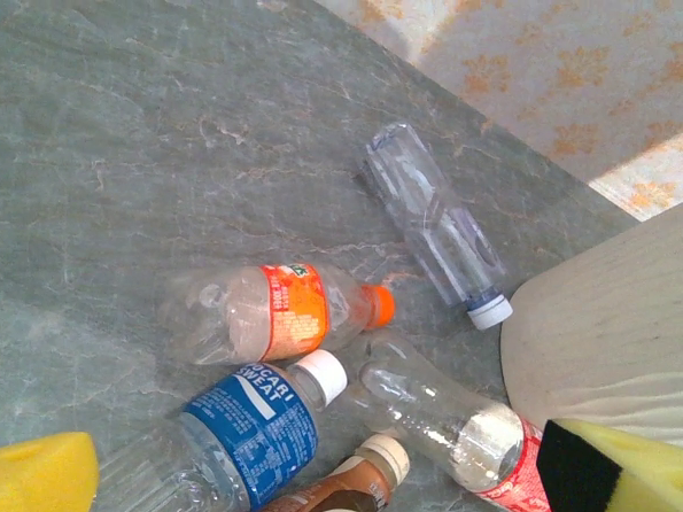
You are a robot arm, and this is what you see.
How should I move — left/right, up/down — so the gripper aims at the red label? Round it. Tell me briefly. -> Adjust 13 cm right and 17 cm down.
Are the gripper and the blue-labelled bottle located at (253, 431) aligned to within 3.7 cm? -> No.
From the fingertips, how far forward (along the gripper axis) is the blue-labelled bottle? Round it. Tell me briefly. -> 9 cm in the pointing direction.
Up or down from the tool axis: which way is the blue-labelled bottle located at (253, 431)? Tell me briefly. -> You'd move down.
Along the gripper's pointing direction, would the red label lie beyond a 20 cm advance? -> No.
